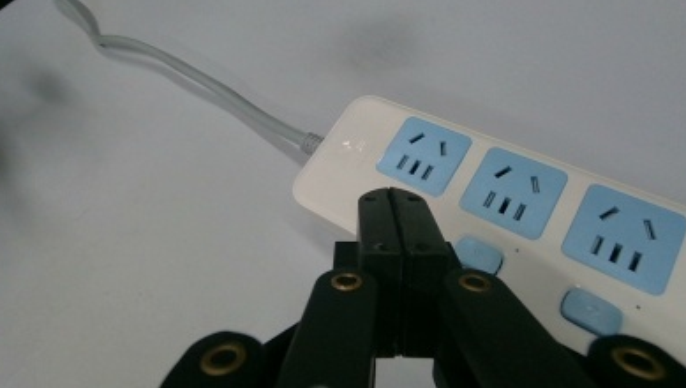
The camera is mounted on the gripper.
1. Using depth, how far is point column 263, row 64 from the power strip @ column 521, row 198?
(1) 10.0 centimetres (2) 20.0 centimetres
(2) 20.0 centimetres
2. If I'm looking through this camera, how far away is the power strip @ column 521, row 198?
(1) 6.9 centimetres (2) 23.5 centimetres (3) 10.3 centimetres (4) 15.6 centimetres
(4) 15.6 centimetres
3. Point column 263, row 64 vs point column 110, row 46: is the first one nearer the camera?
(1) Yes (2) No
(1) Yes
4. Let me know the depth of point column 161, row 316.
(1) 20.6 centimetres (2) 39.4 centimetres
(1) 20.6 centimetres
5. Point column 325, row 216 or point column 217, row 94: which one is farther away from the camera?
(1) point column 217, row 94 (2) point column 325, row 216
(1) point column 217, row 94
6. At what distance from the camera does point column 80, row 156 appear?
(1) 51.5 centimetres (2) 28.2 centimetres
(2) 28.2 centimetres
